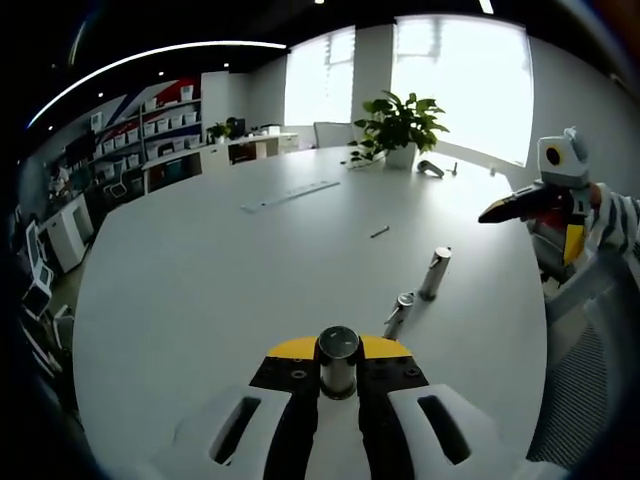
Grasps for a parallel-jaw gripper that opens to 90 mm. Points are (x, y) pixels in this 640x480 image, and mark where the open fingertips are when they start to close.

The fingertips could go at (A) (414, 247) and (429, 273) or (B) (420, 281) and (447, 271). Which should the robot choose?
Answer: B

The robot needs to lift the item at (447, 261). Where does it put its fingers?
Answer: [[426, 263], [441, 286]]

